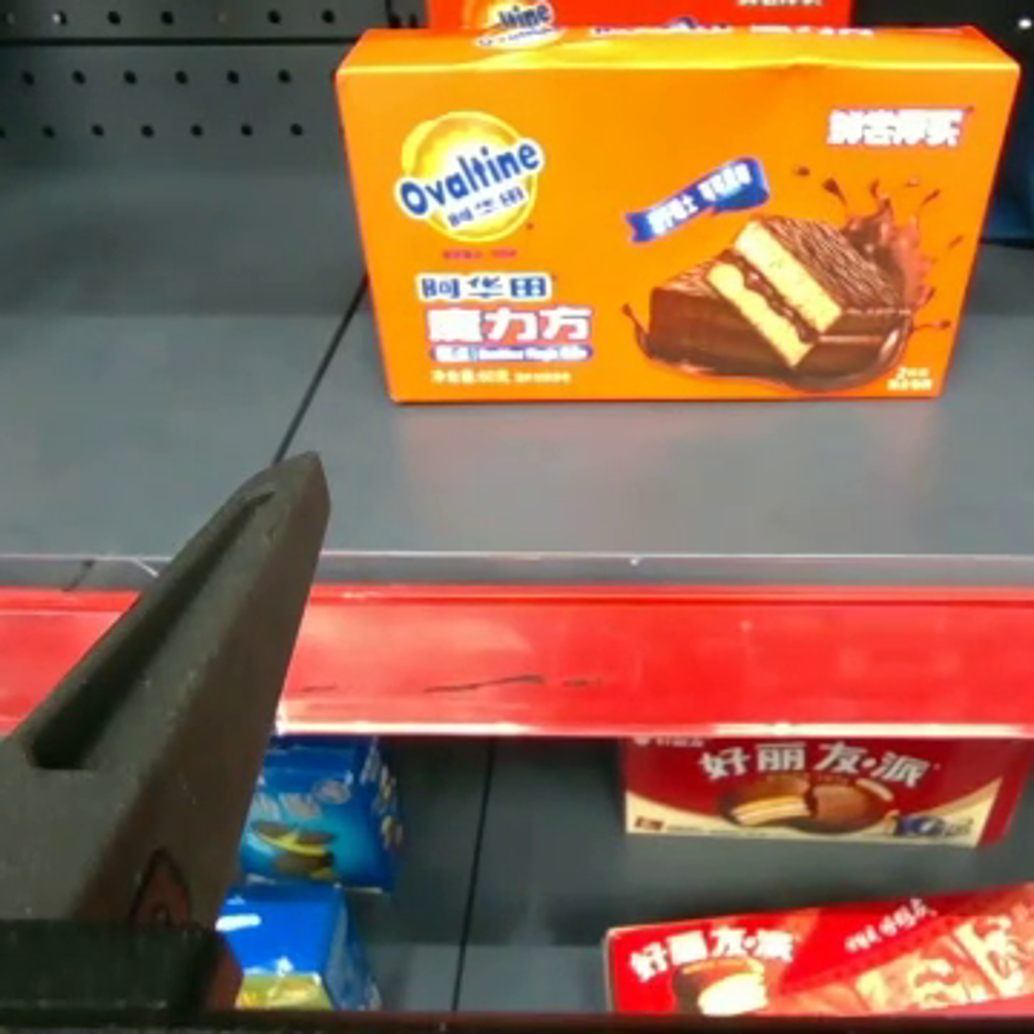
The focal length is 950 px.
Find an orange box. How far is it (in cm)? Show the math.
Location: (676, 213)
Edge pixels: (361, 216), (985, 210)
Size in pixels = sqrt((985 - 361)^2 + (216 - 210)^2) = 624 px
Physical size ≈ 18.0 cm
Distance from the camera = focal length * physical size / size in pixels = 950 * 18.0 / 624 = 27.4 cm
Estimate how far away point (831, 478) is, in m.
0.276
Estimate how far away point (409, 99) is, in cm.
24.7
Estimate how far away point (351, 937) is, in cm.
49.2
